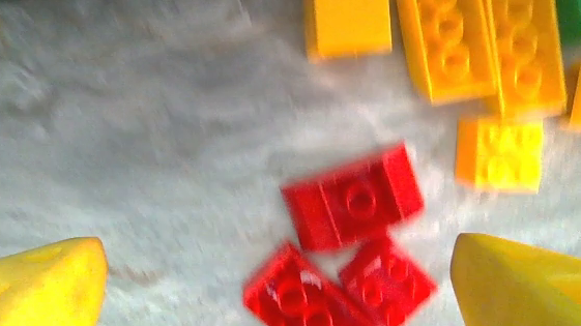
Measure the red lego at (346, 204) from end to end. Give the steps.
Real size ≈ 6.0 cm
Opposite edges: (294, 224), (415, 180)
Size in the image = √((415 − 294)² + (224 − 180)²) = 129 px
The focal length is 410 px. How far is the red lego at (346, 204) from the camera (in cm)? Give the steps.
Depth = focal length × real size / size in the image = 410 × 6.0 / 129 = 19.1 cm
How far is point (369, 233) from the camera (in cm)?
18.1
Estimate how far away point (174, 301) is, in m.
0.197
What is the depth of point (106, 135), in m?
0.194
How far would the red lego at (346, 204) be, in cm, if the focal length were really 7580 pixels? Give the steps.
Depth = focal length × real size / size in the image = 7580 × 6.0 / 129 = 352.6 cm
